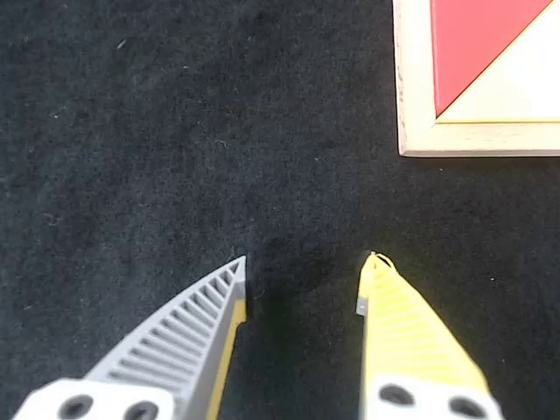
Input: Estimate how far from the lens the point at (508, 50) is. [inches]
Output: 5.7
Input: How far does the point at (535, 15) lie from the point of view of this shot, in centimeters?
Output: 14.4
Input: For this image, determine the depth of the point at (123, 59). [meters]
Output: 0.145
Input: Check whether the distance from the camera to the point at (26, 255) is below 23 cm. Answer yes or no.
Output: yes
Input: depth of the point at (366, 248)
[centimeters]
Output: 13.9
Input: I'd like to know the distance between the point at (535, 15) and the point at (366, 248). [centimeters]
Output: 10.5
